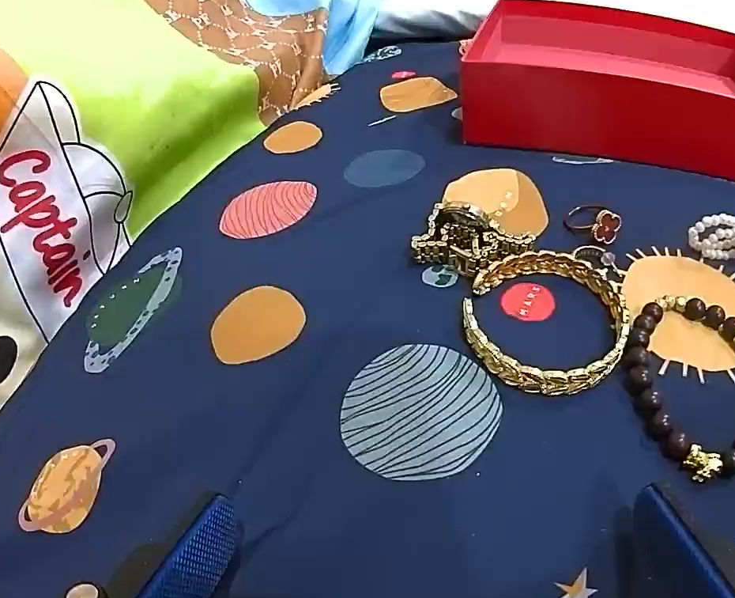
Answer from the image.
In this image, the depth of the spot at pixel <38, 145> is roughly 0.189 meters.
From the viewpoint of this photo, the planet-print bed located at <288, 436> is 0.139 meters away.
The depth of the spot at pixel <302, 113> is 0.330 meters.
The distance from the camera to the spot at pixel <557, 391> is 0.136 meters.
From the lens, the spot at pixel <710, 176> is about 0.206 meters away.
